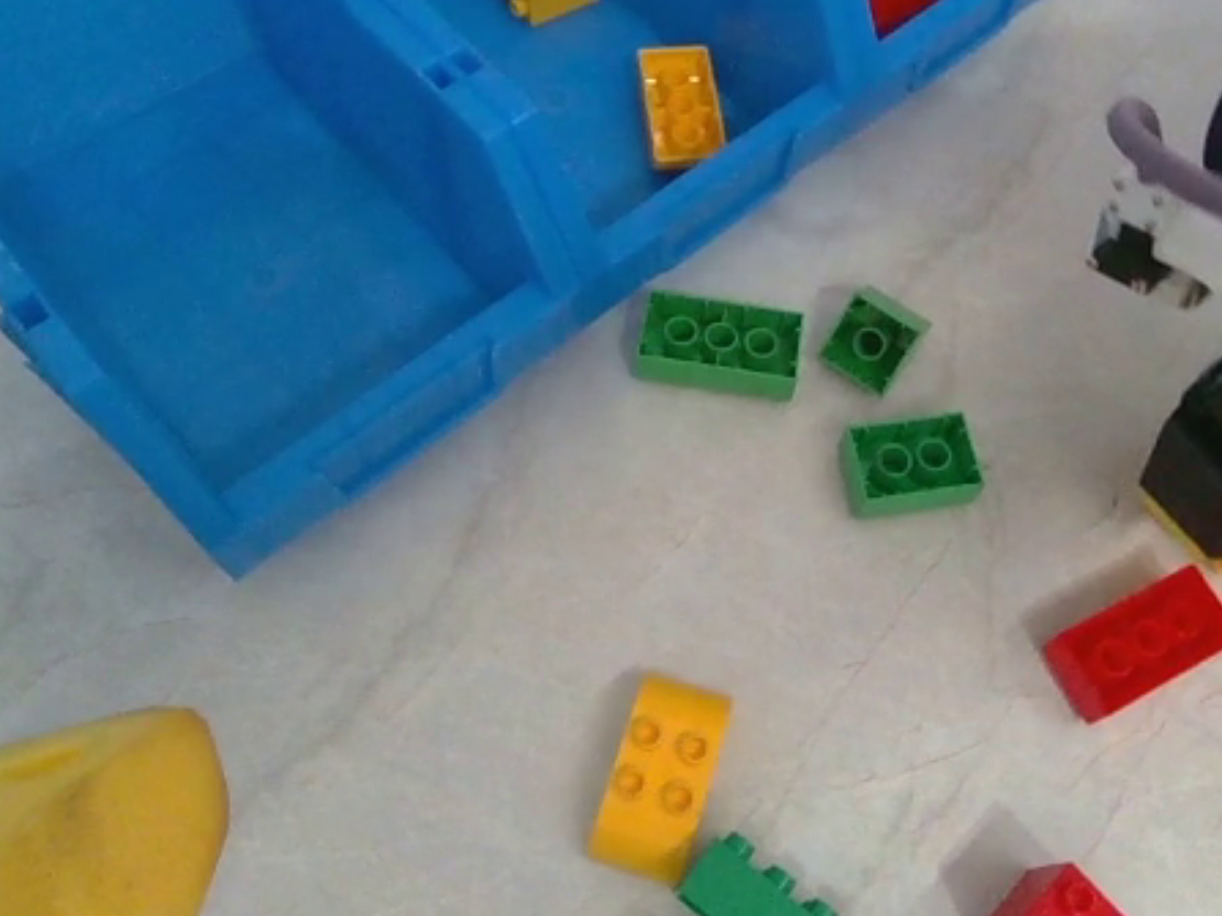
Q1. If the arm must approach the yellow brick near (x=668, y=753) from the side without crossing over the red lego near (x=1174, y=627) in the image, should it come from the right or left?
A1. Left

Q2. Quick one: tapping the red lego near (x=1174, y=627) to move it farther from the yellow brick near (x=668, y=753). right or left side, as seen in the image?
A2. Left

